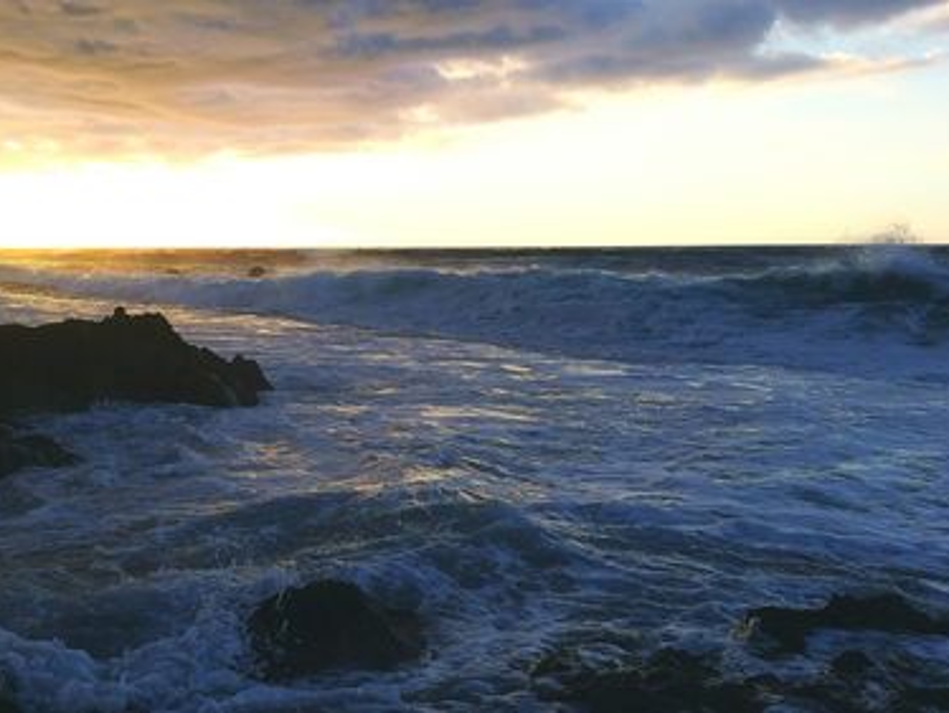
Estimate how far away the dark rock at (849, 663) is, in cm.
537.1
